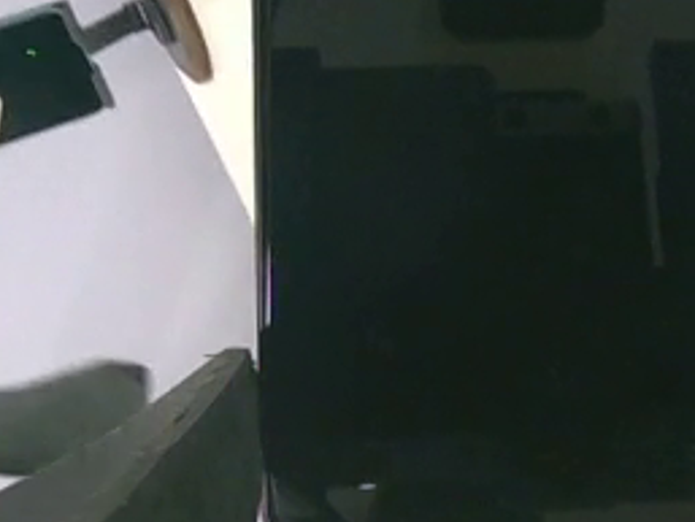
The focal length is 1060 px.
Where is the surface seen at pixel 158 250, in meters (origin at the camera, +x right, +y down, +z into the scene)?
(-0.143, -0.009, 0.858)

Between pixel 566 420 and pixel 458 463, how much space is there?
16mm

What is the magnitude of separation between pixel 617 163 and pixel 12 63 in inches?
22.99

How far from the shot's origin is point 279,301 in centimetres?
13.9

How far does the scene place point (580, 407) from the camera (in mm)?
136

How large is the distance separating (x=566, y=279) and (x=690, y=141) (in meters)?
0.023

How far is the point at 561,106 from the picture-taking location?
12.6cm

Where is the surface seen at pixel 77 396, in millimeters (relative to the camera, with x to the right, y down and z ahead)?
(-75, 38, 317)

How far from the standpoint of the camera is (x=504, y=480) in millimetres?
140

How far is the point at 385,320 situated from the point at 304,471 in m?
0.024

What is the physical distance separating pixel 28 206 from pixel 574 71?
29.60 inches

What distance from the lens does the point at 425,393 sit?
0.453ft

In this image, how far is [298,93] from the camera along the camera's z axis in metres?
0.131

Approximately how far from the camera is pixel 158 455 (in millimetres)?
105

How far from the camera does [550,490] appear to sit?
140 mm

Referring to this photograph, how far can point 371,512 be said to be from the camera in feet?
0.475

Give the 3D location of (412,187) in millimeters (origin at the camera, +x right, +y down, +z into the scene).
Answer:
(8, -9, 131)

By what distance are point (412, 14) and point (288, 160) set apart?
24mm
